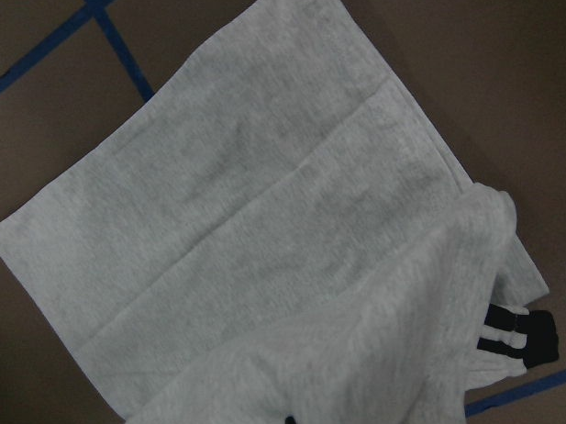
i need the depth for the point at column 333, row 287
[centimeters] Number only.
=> 29.4
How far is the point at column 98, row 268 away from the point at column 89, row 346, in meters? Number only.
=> 0.070
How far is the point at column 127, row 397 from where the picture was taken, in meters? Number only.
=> 0.349
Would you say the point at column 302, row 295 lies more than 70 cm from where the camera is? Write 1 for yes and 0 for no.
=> 0
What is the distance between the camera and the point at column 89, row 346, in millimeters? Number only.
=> 347
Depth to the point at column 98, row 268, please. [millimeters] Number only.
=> 330
